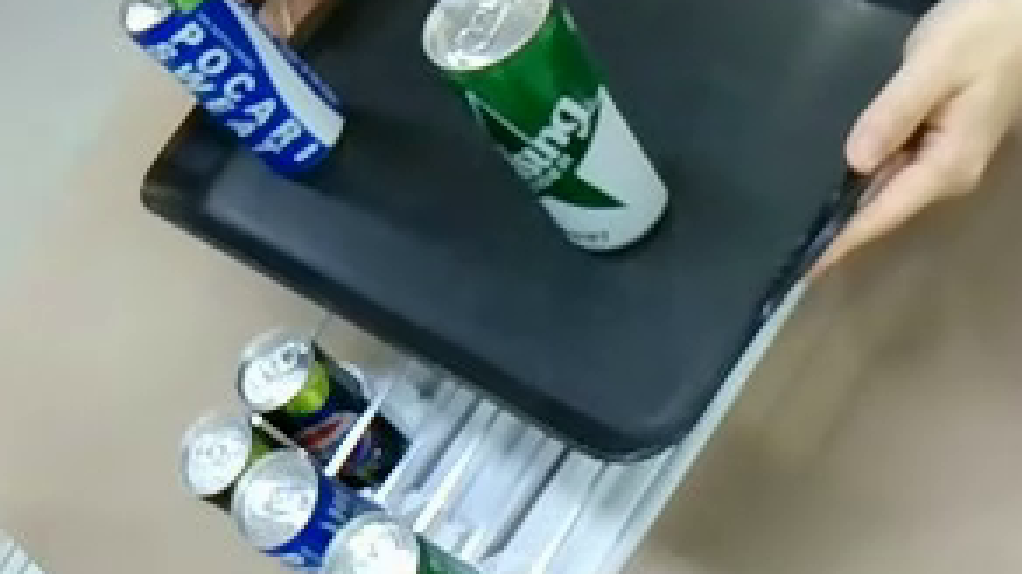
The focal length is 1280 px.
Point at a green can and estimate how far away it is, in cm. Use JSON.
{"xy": [502, 33], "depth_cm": 47.0}
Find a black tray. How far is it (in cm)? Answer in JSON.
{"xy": [743, 22], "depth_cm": 59.3}
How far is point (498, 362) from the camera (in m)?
0.579
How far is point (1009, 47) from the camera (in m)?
0.484
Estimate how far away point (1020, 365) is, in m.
0.633
